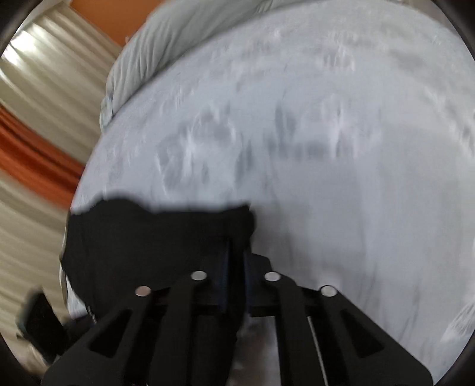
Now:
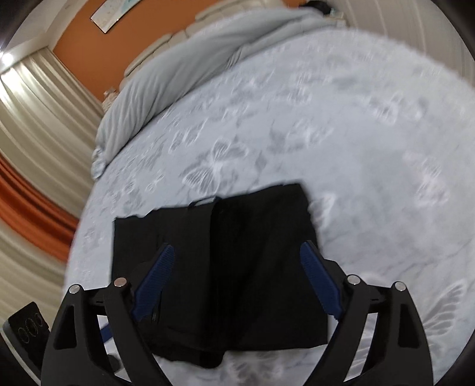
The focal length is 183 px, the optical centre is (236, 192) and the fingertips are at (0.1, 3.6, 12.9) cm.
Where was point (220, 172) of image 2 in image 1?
[190, 159]
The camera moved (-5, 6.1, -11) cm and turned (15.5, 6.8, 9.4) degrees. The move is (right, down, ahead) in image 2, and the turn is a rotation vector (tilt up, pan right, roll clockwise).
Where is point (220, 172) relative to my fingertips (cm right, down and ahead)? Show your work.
Same point in image 1: (190, 159)
Lens distortion: small
With the camera's turn undone = (190, 159) rotated by (-15.5, -6.8, -9.4) degrees = (166, 218)
Parallax in x = 166 - 220 = -54 px
Pixels from centre = 166 - 236 = -70 px
Depth = (focal length * move right - pixels from centre * move ahead) / parallax = (183 * (-5) - (-70) * (-11)) / (-54) = (-915 - 770) / (-54) = -1685 / (-54) = 31.2 cm
Right of the camera = (x - centre x) * depth / focal length = (220 - 236) * 31.2 / 183 = -2.7 cm
Down from the camera = (y - centre y) * depth / focal length = (172 - 192) * 31.2 / 183 = -3.4 cm
From the fingertips = (right, down, depth) - fingertips = (-2.7, -3.4, 31.2) - (0.1, 3.6, 12.9) = (-2.8, -7.0, 18.3) cm
Between the fingers? no
